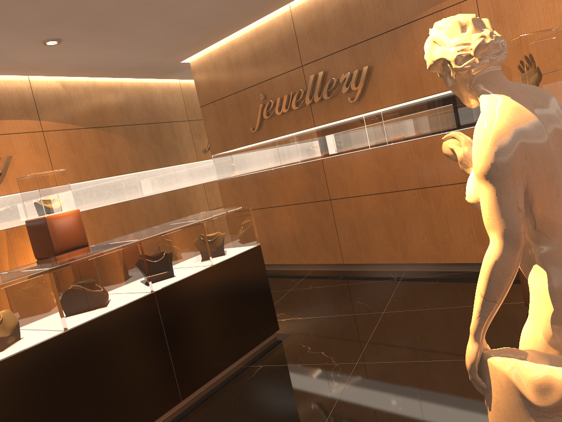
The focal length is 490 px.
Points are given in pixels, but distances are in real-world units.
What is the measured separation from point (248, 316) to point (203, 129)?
5619mm

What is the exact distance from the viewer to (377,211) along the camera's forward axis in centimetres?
562

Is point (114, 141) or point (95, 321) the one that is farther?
point (114, 141)

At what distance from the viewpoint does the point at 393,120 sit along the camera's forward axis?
5229mm

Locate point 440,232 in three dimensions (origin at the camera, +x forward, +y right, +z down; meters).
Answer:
(5.13, 1.68, 0.22)

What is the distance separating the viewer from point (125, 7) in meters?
4.74

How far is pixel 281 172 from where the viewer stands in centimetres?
655

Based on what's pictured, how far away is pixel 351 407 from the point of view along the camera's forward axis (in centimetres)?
293

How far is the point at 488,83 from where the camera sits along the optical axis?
1.30m

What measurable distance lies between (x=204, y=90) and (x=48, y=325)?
518 cm

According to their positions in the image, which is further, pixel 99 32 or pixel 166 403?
pixel 99 32

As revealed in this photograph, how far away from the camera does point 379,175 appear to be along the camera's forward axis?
5.50 m

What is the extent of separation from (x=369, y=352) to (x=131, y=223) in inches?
193

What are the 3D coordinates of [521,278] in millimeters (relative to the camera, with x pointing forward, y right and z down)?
(3728, 1844, 515)

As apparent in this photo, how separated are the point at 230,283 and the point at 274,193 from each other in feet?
9.56

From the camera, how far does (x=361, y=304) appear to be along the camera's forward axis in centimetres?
478

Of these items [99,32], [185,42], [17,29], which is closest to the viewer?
[17,29]

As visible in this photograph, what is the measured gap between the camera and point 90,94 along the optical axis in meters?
7.16

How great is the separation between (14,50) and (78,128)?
178cm

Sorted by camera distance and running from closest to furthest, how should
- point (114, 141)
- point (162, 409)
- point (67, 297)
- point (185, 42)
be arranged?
point (67, 297) → point (162, 409) → point (185, 42) → point (114, 141)

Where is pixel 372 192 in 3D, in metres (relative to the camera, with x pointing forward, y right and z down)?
(5.61, 1.05, -0.21)

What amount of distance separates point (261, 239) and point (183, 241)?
11.7 feet

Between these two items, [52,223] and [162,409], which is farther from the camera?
[52,223]
